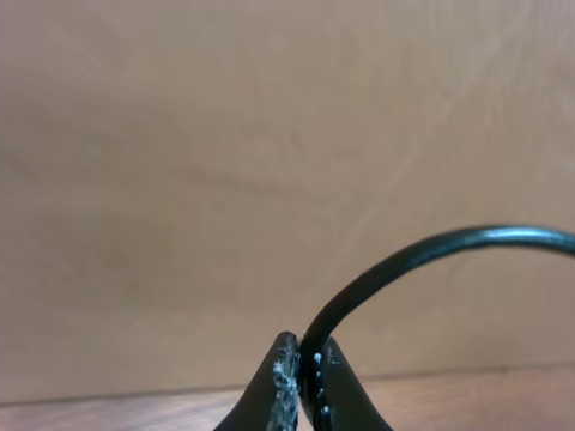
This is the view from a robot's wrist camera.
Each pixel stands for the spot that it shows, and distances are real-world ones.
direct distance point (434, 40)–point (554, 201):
19.9 centimetres
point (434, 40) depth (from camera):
18.5 centimetres
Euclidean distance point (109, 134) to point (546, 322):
56.8 centimetres
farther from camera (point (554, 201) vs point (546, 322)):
point (546, 322)
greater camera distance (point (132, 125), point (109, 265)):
point (109, 265)
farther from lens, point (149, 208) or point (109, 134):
point (149, 208)
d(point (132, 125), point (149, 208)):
5.8 centimetres
